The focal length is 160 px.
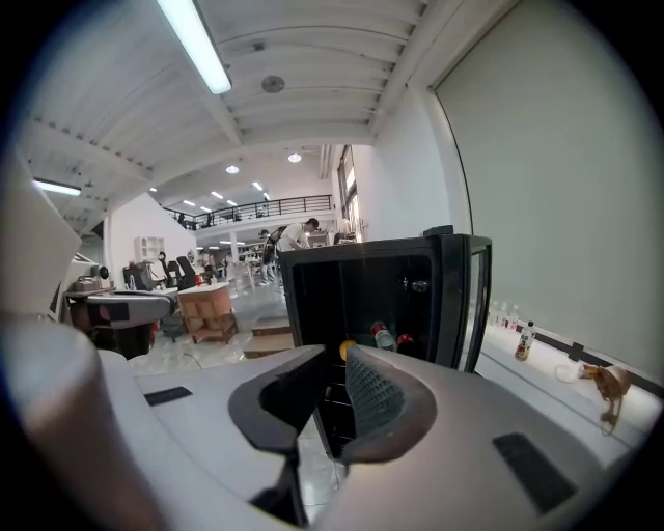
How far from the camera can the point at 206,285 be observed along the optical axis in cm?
195.6

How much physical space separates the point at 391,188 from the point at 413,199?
558 mm

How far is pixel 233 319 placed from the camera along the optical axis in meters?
2.099

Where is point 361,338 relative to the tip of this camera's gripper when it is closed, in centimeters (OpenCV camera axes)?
(13.4, 27.4, 58.0)

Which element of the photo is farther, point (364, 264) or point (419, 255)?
point (364, 264)

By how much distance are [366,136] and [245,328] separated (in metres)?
3.669

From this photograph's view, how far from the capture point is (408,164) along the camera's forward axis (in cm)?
147.6

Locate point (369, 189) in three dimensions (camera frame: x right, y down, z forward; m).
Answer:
(0.684, -1.512, 2.779)

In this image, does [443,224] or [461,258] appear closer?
[461,258]

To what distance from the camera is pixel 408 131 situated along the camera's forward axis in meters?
1.302

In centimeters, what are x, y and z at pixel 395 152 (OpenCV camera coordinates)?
(78.1, -146.3, 165.3)

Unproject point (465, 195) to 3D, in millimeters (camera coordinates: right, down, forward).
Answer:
(1137, -632, 1055)

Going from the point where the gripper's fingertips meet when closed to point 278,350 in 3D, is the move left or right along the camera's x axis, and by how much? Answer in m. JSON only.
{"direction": "left", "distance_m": 0.679}

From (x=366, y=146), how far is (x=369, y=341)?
10.657 feet

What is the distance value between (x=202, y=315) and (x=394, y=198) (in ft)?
10.070

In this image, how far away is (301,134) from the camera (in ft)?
6.251

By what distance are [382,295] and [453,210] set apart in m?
1.074

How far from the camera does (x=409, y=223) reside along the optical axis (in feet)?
5.621

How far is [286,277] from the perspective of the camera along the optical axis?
407mm

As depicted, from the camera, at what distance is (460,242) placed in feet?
0.697

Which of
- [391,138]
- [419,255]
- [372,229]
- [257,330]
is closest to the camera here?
[419,255]

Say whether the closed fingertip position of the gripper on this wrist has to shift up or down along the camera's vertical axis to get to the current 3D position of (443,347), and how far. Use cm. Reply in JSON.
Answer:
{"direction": "down", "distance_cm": 10.2}

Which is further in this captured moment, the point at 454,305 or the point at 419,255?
the point at 419,255

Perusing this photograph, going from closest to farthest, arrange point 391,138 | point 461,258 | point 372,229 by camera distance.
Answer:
point 461,258 < point 391,138 < point 372,229

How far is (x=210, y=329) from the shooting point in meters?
1.938

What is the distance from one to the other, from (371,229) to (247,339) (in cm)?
285.8

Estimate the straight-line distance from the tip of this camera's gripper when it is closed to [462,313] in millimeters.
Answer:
256
